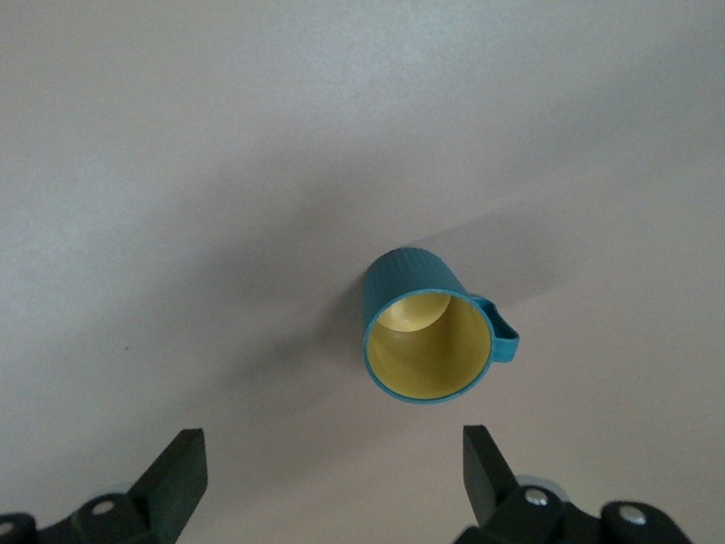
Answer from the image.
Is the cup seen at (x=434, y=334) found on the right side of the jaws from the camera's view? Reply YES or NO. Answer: YES
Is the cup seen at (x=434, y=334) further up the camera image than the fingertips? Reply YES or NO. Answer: YES.
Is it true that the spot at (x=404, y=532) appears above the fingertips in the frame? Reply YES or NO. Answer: NO.
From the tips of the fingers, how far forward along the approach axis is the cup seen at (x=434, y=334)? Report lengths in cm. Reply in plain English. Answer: In the pointing direction, the distance still to close between the jaws and the cup seen at (x=434, y=334) is 19.2 centimetres.
